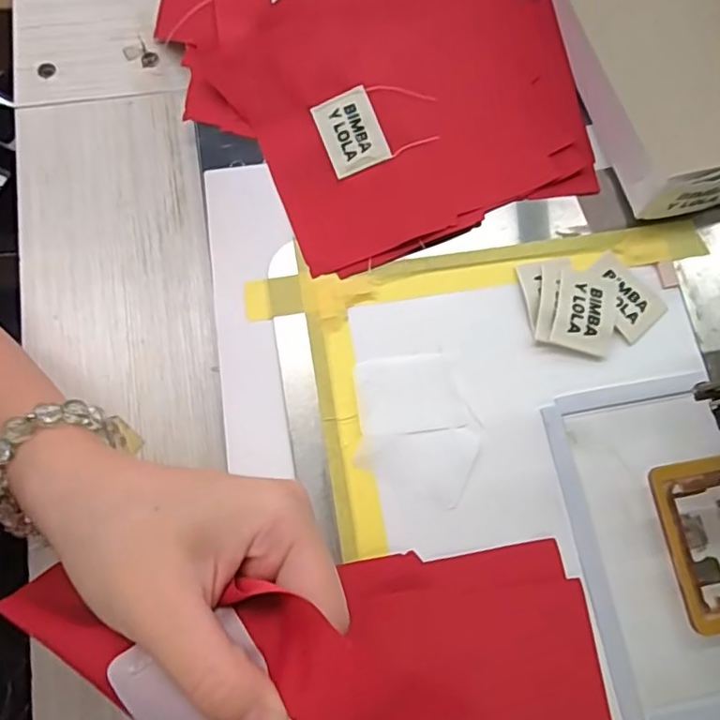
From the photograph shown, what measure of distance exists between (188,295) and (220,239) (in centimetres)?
3.9

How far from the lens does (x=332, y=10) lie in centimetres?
37.5

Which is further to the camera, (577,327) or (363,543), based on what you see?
(577,327)

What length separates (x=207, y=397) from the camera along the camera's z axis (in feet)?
1.110

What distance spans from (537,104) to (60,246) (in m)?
0.315

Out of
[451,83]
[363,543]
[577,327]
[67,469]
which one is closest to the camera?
[67,469]

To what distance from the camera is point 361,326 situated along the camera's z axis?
1.095ft

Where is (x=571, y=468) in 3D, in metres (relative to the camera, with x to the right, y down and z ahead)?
(0.115, 0.059, 0.317)

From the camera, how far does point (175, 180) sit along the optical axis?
37.4cm

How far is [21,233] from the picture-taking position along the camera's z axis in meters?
0.360

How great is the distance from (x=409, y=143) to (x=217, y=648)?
11.40 inches

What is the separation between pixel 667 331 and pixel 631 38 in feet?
0.715

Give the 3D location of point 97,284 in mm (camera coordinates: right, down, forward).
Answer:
(-159, -46, 355)

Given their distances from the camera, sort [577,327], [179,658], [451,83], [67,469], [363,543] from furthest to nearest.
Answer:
[451,83] > [577,327] > [363,543] > [67,469] > [179,658]

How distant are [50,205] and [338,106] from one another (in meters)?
0.190

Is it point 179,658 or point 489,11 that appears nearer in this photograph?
point 179,658

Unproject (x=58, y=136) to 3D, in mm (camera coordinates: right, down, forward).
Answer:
(-196, -145, 379)

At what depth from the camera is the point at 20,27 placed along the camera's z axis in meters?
0.403

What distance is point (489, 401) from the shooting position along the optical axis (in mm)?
325

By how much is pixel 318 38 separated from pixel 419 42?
0.067 metres

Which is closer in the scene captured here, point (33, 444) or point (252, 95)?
point (33, 444)

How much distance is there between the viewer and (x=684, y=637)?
298mm

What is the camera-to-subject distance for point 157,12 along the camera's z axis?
0.402m
